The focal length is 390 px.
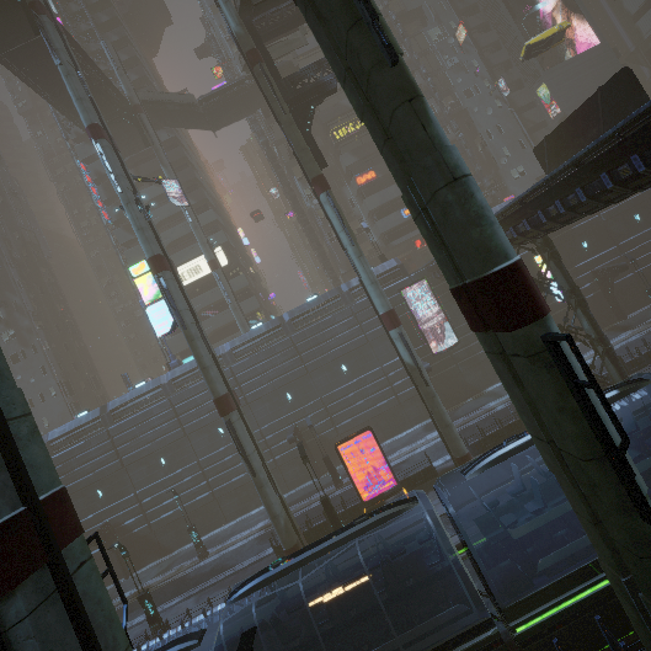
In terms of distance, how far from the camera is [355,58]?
24.7 feet

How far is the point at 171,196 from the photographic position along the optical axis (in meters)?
48.7

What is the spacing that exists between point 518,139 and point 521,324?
170ft

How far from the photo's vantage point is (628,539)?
7.09 meters

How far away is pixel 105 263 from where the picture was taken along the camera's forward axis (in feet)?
245

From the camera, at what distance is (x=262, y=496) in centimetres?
2240

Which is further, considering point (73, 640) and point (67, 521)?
point (67, 521)

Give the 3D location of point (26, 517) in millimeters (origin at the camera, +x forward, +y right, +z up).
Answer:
(7839, -5734, -3643)

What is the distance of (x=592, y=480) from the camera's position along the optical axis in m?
7.12

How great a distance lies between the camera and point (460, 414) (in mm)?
32434

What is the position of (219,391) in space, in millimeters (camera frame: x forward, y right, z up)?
(22497, -5951, -3644)

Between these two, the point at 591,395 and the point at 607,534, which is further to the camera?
the point at 607,534

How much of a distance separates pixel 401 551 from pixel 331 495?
59.1 feet

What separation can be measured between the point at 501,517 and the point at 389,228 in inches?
1465

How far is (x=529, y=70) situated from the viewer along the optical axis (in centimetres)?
4803

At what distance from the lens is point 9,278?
5004 cm

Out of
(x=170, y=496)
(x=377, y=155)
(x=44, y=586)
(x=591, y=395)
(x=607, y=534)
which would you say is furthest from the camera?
(x=377, y=155)

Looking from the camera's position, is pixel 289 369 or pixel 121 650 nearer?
pixel 121 650

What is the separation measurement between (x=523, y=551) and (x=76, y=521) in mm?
12653

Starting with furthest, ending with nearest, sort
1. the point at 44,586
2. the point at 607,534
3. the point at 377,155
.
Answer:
the point at 377,155 → the point at 607,534 → the point at 44,586

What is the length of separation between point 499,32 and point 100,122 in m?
52.1

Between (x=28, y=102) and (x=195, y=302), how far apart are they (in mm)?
64972

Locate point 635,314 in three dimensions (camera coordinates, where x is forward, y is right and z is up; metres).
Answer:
(34.36, 27.03, 1.10)
